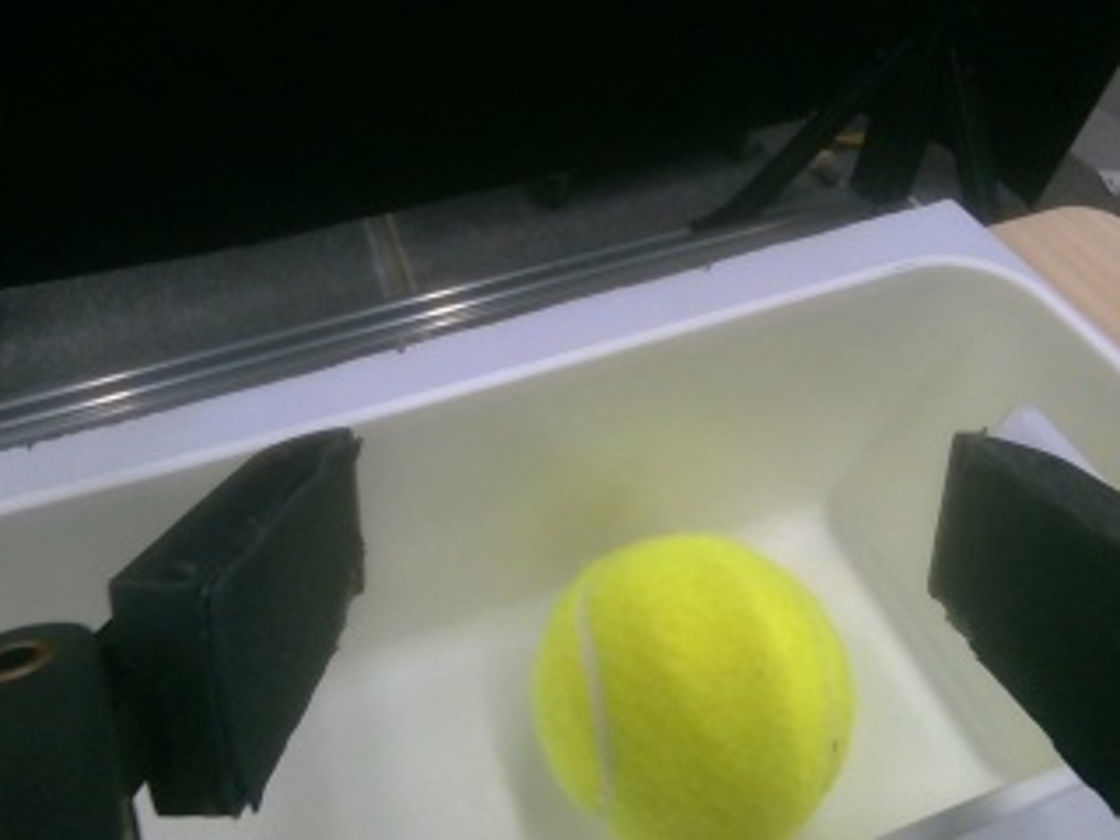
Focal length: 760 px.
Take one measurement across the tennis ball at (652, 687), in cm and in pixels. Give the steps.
Physical size ≈ 6.6 cm
Edge pixels: (533, 687), (852, 687)
Size in pixels = 852 - 533 = 319 px
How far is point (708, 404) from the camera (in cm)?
17.0
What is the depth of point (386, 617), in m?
0.186
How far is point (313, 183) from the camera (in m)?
1.074
